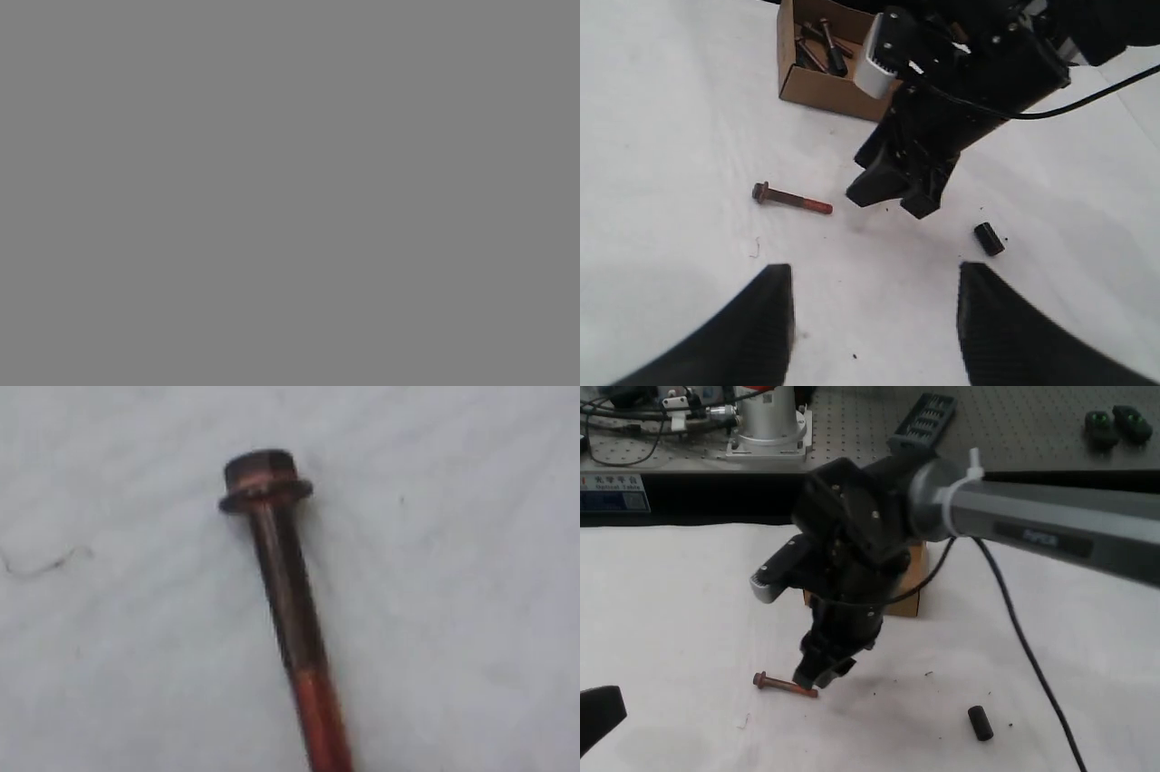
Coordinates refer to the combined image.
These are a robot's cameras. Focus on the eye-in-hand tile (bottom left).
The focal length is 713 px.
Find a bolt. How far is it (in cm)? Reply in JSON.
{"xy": [290, 622], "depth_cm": 15.0}
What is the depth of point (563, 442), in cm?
16.2
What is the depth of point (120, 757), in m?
0.17
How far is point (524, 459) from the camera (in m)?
0.16
